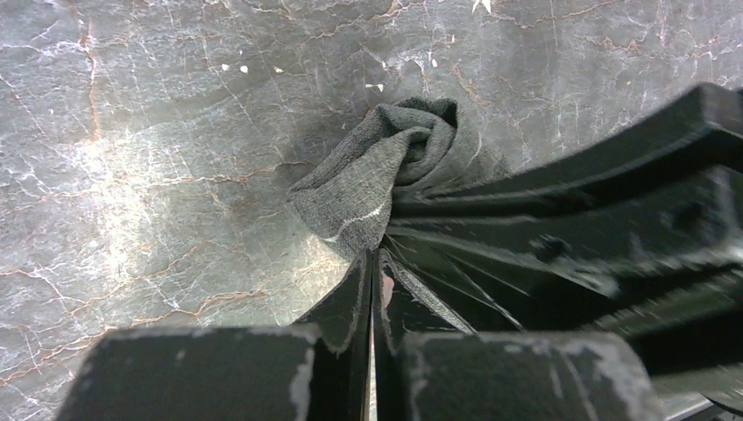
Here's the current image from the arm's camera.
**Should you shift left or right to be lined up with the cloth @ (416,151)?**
right

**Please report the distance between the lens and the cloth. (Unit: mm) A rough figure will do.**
about 152 mm

